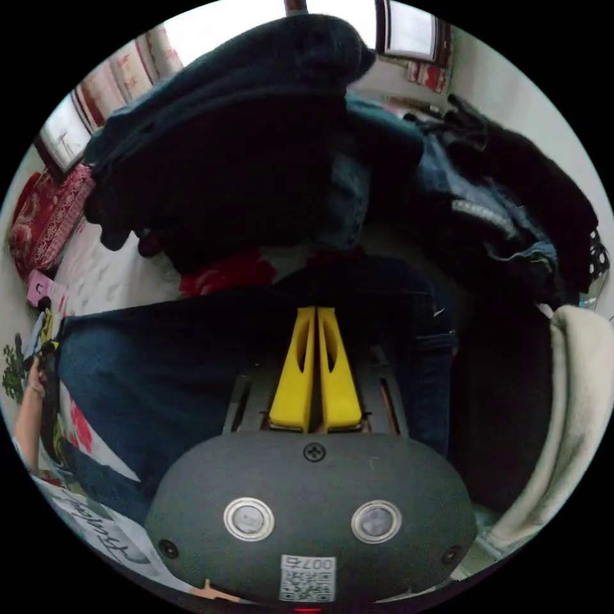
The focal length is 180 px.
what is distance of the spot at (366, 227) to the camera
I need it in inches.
About 10.0 inches
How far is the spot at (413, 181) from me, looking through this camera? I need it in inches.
About 5.9 inches
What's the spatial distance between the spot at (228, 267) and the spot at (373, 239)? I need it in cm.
About 22.2 centimeters
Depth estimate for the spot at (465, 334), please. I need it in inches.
About 6.9 inches
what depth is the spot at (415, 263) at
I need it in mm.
About 234 millimeters
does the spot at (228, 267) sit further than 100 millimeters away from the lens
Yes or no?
Yes
